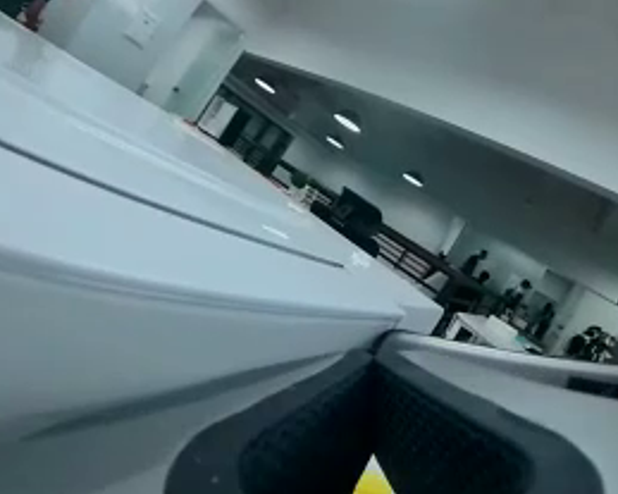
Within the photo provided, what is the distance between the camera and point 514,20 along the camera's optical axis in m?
2.724

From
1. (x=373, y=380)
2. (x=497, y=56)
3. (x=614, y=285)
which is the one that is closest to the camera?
(x=373, y=380)

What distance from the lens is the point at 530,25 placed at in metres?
2.621

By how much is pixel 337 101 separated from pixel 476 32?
2.263 m

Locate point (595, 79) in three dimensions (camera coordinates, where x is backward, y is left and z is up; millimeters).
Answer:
(-2289, -2471, 1379)

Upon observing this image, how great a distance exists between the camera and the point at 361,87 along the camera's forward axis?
3769 mm

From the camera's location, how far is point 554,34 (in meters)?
2.486

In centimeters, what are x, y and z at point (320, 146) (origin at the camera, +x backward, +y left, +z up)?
(-523.6, -15.6, 149.0)

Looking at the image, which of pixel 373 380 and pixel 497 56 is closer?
pixel 373 380

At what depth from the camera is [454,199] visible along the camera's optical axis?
4.538m

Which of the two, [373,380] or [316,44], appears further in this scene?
[316,44]

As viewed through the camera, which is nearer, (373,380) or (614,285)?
(373,380)

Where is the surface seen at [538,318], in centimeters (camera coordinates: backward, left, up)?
(-434.2, -305.0, -108.9)

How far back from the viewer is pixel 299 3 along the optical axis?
4.546 metres

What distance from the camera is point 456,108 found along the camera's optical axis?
309.3cm

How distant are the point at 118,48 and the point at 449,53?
4.197 m

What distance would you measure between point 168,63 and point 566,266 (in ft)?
20.234

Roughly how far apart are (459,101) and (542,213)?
6.930ft

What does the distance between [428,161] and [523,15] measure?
7.621 ft

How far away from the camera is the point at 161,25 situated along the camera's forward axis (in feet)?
14.037

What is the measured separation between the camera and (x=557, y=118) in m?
2.520

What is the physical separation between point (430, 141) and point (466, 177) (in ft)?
2.338

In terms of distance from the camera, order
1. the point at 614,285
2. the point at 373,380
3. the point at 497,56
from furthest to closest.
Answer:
the point at 614,285
the point at 497,56
the point at 373,380
